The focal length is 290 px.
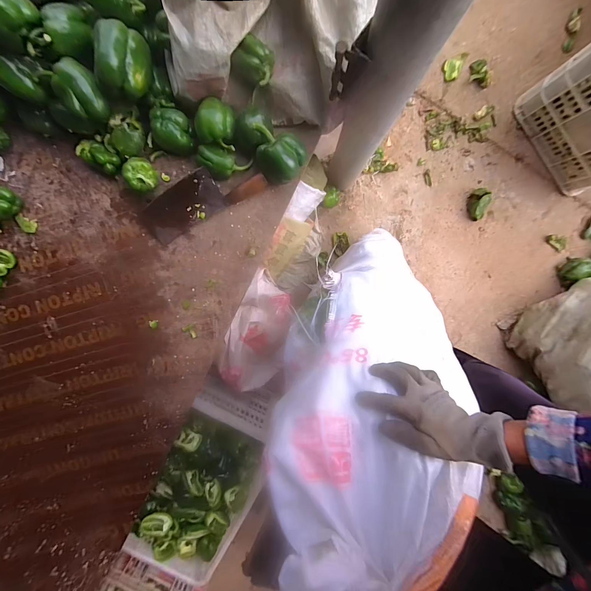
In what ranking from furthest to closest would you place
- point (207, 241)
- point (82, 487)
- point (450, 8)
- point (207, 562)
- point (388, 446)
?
point (207, 562) > point (82, 487) > point (207, 241) > point (388, 446) > point (450, 8)

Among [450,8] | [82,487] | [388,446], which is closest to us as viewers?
[450,8]

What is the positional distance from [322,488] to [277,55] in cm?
69.7

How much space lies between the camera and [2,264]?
2.053 ft

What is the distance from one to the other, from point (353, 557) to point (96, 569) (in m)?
0.836

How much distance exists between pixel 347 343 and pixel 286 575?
32.3 centimetres

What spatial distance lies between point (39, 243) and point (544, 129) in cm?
135.6

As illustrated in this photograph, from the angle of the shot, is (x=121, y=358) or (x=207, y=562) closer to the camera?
(x=121, y=358)

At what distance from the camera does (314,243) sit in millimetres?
962

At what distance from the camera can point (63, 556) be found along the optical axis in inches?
29.08

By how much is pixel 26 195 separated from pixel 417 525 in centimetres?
92.6

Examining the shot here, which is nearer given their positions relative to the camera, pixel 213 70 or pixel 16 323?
pixel 213 70

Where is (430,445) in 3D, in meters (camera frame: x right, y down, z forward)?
(0.167, 0.187, 0.360)

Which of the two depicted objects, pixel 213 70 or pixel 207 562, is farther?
pixel 207 562

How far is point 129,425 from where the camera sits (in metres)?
0.693

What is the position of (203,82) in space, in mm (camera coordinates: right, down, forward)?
(-159, -366, 505)

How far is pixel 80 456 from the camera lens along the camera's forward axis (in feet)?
2.327

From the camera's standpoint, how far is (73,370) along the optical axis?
27.01 inches

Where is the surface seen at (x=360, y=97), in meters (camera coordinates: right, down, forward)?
(0.095, -0.291, 0.439)

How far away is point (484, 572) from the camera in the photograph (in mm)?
777

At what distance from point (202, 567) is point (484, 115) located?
1.617 metres

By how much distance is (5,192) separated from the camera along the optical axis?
1.911 feet

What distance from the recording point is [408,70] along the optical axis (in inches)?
13.79
